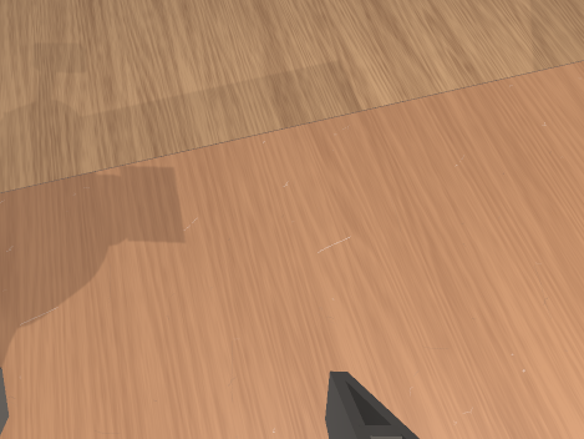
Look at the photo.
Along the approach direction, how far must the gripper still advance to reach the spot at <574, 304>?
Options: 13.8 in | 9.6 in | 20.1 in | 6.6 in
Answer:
6.6 in
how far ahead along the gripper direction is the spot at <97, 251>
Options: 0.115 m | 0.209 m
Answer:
0.209 m
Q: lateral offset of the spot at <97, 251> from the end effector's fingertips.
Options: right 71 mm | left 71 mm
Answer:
left 71 mm
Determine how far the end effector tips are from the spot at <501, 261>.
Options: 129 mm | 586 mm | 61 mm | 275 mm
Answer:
275 mm
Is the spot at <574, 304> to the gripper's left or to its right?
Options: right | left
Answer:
right
